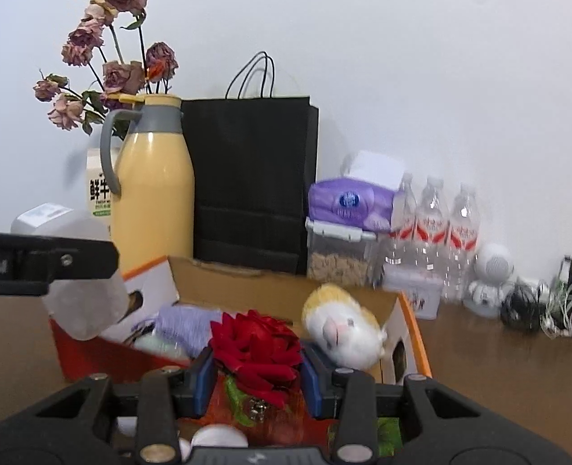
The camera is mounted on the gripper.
Prompt: What distance separates the red rose seen at <257, 343> from the camera?
(A) 124 mm
(B) 356 mm
(C) 602 mm
(D) 210 mm
Response: (A) 124 mm

Prompt: Can you tell me whether the plush toy seen at <343, 330> or pixel <399, 64> is closer to the camera?
(A) the plush toy seen at <343, 330>
(B) pixel <399, 64>
Response: (A) the plush toy seen at <343, 330>

Prompt: Depth order question: does pixel <308, 12> come after the cardboard box seen at <284, 285> going away from the camera?
(A) Yes
(B) No
Response: (A) Yes

Prompt: Any idea how far the cardboard box seen at <284, 285> is from pixel <283, 88>?
(A) 410 mm
(B) 874 mm
(C) 1863 mm
Response: (A) 410 mm

Prompt: Which one is farther, camera-wise: pixel <21, 401> or pixel <198, 140>?
(A) pixel <198, 140>
(B) pixel <21, 401>
Response: (A) pixel <198, 140>

Prompt: Tell me the distance from the viewpoint to pixel <344, 217>.
(A) 507 mm
(B) 1097 mm
Response: (A) 507 mm

Prompt: Let me know the depth of pixel <283, 88>.
(A) 628 mm
(B) 2423 mm
(C) 1233 mm
Response: (A) 628 mm

